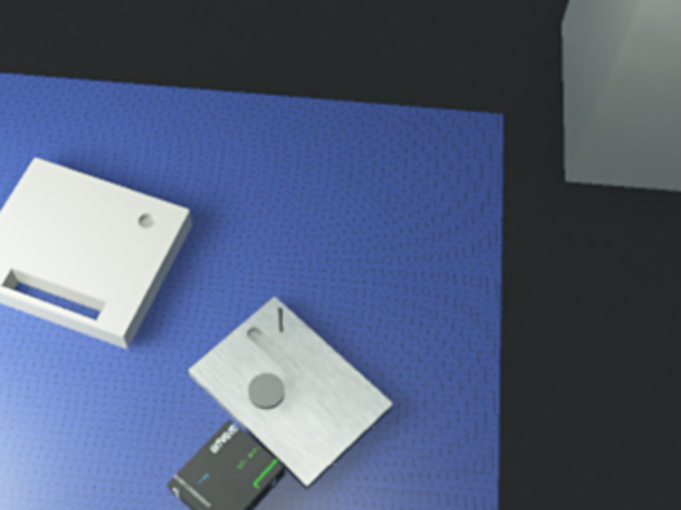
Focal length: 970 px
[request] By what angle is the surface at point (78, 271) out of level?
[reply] 0 deg
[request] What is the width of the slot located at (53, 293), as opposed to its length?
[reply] 3 cm
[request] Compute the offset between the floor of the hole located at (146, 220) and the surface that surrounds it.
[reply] 1 cm
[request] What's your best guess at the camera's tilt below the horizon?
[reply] 59 deg
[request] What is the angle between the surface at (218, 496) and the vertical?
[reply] 90 deg
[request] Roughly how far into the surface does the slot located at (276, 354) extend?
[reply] 1 cm
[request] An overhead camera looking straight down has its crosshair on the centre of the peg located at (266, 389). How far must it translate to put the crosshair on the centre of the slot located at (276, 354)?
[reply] 5 cm
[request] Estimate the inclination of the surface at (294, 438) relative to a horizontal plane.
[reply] 0 deg
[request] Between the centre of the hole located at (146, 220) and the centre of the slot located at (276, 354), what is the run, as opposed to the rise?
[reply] 22 cm
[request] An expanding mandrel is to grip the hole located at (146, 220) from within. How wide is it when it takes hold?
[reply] 2 cm
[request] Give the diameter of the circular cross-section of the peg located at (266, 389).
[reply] 4 cm
